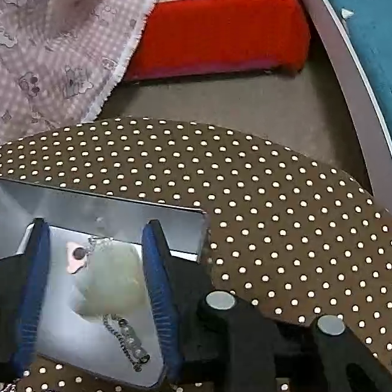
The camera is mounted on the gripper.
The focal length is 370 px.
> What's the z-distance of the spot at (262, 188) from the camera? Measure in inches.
Around 10.8 in.
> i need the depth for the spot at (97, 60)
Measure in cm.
Around 100.9 cm.
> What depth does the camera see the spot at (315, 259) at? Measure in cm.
Around 24.1 cm.
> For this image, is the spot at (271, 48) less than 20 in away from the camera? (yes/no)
No.
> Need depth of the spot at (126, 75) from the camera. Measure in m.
Around 1.232 m.
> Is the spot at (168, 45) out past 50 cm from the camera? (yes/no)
Yes.
